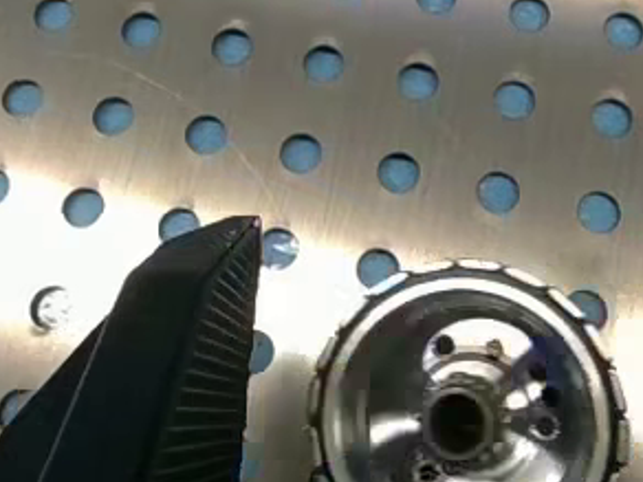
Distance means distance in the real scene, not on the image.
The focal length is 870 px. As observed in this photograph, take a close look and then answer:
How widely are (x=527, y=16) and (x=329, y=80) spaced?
4.3cm

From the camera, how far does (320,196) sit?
165 millimetres

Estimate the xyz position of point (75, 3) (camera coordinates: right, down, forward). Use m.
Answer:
(-0.051, -0.049, 0.177)

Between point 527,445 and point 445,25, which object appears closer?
point 527,445

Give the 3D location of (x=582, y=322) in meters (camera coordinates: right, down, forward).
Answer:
(0.042, 0.013, 0.140)

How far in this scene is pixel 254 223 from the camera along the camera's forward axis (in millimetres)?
97

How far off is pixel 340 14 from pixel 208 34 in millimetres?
27

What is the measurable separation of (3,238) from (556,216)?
0.103 m

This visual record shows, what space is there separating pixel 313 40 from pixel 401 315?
6.5 centimetres

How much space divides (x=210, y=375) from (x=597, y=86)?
11.7 cm

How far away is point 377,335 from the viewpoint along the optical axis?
0.136m

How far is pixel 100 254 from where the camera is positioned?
16.4cm

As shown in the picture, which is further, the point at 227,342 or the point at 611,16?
the point at 611,16

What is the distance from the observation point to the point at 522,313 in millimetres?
134

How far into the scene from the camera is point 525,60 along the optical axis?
169 millimetres

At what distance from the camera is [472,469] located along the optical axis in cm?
13.0

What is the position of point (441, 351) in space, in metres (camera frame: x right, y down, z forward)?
(0.018, 0.017, 0.135)

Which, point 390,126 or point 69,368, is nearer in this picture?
point 69,368

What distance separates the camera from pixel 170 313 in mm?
77

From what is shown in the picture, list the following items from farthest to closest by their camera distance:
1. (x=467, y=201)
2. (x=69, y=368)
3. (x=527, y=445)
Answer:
(x=467, y=201)
(x=527, y=445)
(x=69, y=368)

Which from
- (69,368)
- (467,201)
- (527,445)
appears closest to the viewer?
(69,368)

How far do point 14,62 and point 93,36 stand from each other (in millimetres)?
17

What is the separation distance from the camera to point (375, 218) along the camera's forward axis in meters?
0.163
